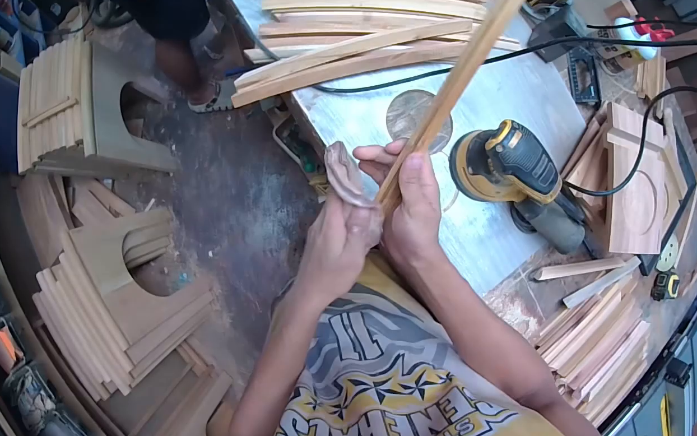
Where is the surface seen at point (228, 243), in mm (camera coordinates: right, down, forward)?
(-468, 96, 1280)

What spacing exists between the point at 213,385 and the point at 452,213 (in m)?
1.202

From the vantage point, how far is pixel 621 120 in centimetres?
42.4

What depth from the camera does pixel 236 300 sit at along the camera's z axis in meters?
1.279

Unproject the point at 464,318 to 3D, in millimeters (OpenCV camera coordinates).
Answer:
(127, 112, 357)

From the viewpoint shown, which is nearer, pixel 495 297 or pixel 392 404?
pixel 392 404

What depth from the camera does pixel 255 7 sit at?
1.627 feet

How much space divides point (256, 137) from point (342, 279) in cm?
108.0

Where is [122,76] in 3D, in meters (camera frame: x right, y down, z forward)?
(-0.766, -0.465, 0.898)

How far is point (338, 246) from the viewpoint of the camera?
35.8cm

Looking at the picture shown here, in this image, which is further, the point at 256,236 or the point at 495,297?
the point at 256,236

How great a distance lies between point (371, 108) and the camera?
523mm

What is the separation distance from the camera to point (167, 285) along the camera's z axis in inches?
48.41

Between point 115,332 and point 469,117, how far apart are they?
0.989 metres

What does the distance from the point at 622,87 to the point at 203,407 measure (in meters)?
1.691

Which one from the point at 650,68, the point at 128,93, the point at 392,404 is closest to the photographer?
the point at 392,404

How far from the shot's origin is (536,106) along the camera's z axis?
0.558 meters

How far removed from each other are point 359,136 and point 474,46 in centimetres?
26.9

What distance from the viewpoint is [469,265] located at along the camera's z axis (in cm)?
54.8

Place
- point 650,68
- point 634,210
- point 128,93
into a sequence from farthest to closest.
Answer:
1. point 128,93
2. point 650,68
3. point 634,210

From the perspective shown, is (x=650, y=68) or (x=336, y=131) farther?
(x=650, y=68)

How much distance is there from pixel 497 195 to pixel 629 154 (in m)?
0.253

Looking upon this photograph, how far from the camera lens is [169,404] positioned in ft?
3.303
